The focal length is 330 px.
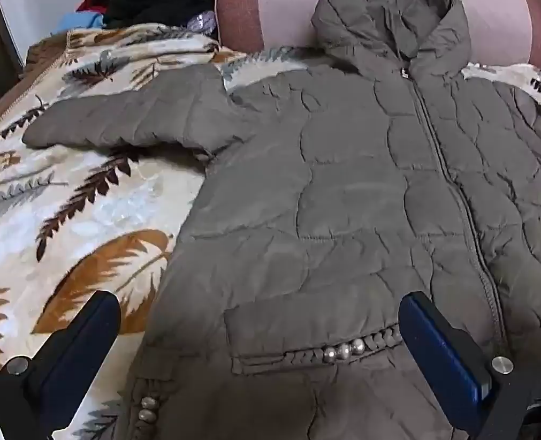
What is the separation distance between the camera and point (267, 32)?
0.594m

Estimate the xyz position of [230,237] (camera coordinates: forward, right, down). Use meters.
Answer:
(0.264, -0.032, 0.014)

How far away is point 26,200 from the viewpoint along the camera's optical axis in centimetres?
35.5

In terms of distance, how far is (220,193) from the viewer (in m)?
0.299

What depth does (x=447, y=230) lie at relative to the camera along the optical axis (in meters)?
0.252

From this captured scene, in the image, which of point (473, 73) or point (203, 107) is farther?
point (473, 73)

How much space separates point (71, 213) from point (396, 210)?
345 mm

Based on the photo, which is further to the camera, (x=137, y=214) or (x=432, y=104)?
(x=432, y=104)

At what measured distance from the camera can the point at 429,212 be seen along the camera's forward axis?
26.9 cm

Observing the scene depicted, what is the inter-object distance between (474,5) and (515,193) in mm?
511

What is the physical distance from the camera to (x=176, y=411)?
178mm

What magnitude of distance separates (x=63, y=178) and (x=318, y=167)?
0.328 m

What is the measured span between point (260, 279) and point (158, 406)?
117mm

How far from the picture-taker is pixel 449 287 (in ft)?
0.703

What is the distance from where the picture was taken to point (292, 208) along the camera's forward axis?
280mm

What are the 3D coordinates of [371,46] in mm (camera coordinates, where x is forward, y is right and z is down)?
(441, 159, -266)

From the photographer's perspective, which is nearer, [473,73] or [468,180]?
[468,180]

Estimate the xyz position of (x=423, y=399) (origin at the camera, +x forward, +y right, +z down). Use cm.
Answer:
(16.6, 9.4, 11.2)

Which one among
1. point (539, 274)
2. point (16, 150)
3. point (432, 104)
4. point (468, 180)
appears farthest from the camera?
point (16, 150)

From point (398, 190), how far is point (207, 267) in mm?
184

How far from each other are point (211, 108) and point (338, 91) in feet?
0.583

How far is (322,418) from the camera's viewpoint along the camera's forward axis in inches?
6.86

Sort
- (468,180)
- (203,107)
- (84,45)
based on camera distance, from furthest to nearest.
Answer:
(84,45) → (203,107) → (468,180)
